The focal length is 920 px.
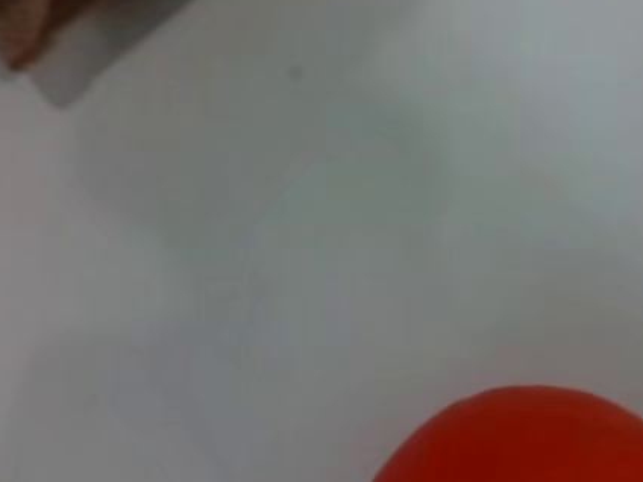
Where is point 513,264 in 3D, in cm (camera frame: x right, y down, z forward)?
(5.1, 0.6, 24.5)

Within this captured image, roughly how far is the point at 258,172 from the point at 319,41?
0.04m

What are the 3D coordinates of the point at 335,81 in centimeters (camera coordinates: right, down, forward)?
(0.4, -4.6, 26.4)

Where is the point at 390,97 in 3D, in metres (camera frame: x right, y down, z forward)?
(0.020, -0.041, 0.260)

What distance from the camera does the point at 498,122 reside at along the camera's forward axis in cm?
25.4

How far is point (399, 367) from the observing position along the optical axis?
9.61 inches

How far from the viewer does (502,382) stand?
0.784ft

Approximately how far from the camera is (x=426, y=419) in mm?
240

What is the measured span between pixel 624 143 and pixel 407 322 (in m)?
0.08

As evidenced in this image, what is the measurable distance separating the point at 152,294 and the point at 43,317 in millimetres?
32

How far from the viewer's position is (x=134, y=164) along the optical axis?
26.8cm

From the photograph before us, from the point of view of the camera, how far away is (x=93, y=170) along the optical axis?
27.0 cm

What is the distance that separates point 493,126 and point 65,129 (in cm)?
12.5

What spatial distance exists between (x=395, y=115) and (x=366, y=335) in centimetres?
6.3

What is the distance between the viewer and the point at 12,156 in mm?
275

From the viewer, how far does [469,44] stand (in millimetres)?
259

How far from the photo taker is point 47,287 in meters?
0.27

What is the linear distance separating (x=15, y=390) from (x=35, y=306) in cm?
2.4
